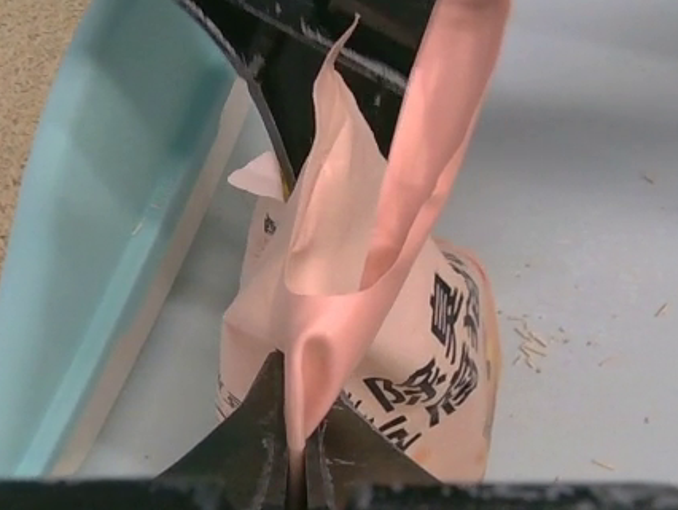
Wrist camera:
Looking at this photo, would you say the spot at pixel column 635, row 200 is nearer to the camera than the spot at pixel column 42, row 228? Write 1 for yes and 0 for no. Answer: 0
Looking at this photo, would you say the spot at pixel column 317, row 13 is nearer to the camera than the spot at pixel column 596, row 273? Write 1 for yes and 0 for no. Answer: 1
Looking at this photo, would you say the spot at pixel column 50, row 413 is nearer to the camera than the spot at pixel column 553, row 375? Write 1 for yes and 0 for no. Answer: 1
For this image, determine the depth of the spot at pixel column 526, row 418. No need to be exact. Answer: 36 cm.
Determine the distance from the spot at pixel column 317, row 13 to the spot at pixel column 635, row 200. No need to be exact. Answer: 27 cm.
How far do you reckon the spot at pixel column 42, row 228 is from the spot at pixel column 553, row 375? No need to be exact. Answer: 28 cm.
